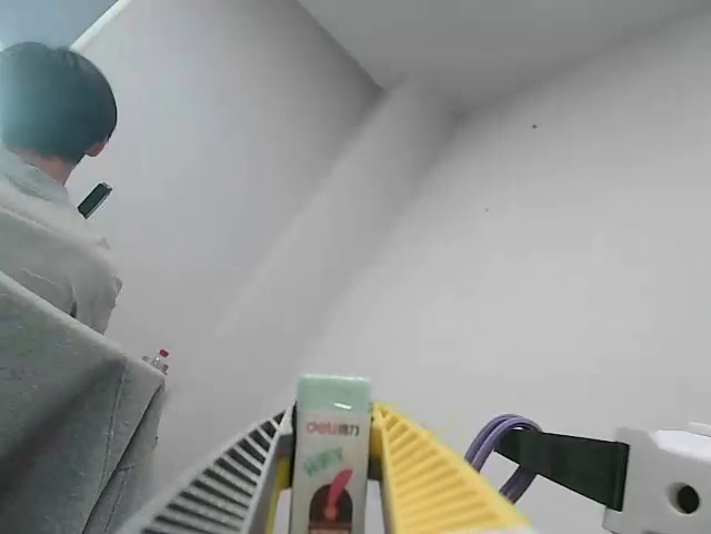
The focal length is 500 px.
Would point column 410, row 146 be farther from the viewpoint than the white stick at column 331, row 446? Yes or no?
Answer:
yes
